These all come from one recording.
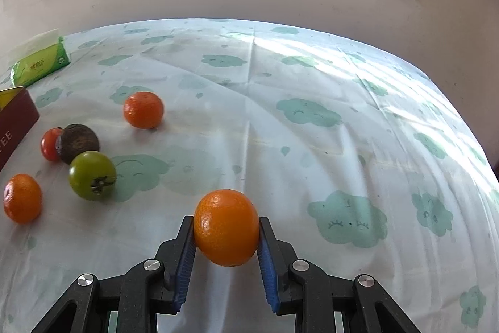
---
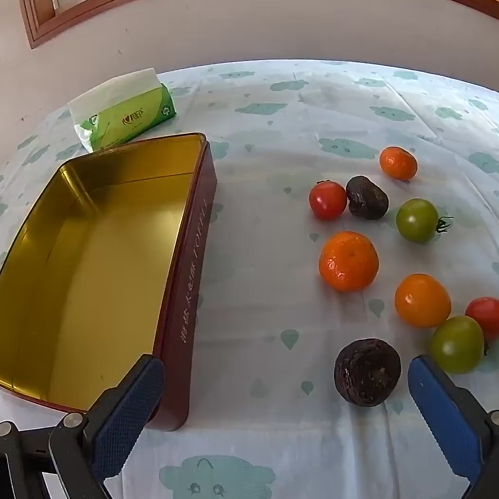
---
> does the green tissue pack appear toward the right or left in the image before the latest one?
Left
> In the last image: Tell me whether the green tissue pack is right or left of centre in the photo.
Left
